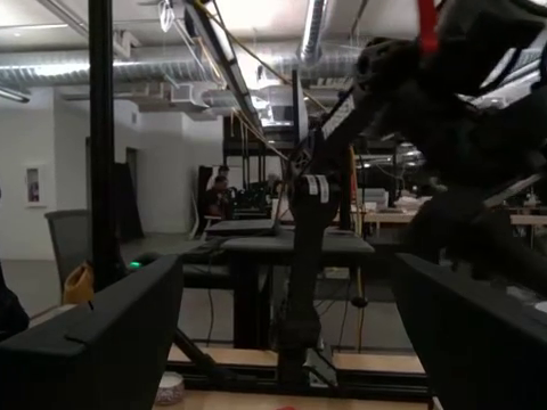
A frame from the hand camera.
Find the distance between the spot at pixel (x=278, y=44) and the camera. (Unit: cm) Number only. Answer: 455.8
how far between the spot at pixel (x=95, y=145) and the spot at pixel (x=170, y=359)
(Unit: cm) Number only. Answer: 46.9
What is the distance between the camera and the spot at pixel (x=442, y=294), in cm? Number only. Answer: 8.4
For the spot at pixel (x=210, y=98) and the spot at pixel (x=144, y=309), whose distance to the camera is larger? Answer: spot at pixel (x=210, y=98)
